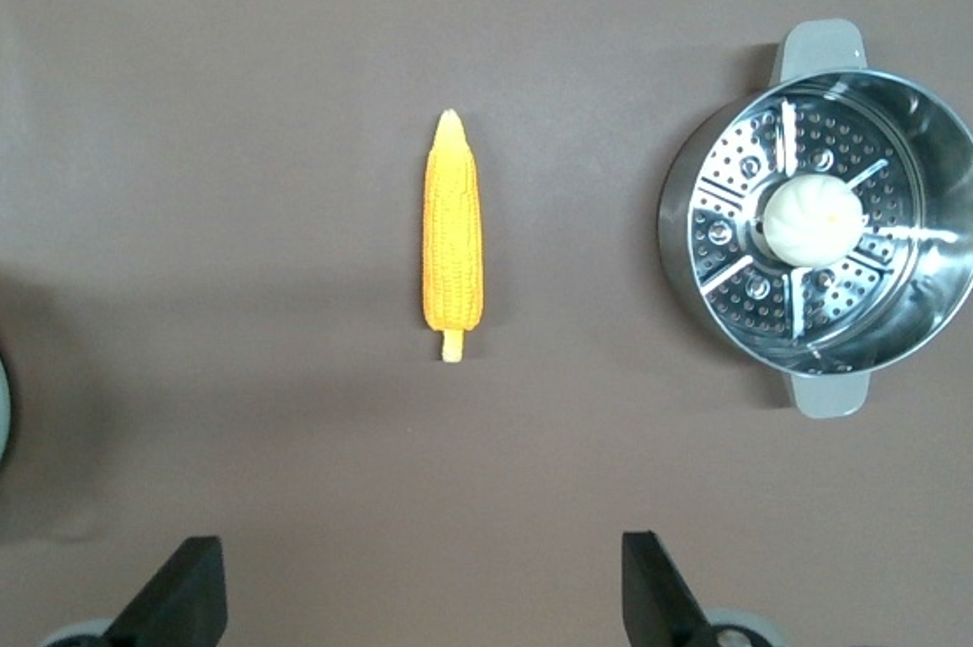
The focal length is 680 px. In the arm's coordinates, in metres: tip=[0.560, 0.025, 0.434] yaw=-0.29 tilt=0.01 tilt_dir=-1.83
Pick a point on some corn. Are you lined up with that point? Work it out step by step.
Corn: at (452, 203)
Where the gripper would land: (451, 311)
Offset right in the picture ≈ 0.002 m
Offset up in the picture ≈ 0.086 m
Picture right, in the arm's axes = (cos(yaw), sin(yaw)) = (cos(-0.29), sin(-0.29)) = (0.958, -0.286)
Picture up, in the arm's axes = (-sin(yaw), cos(yaw)) = (0.286, 0.958)
Move = offset right × picture right + offset up × picture up = 0.002 × (0.958, -0.286) + 0.086 × (0.286, 0.958) = (0.027, 0.082) m
Target = tip + move = (0.560, 0.025) + (0.027, 0.082) = (0.587, 0.107) m
Length of the move = √(0.027² + 0.082²) = 0.086 m
Lined up (within 0.02 m)? 0.086 ≥ 0.02, so no
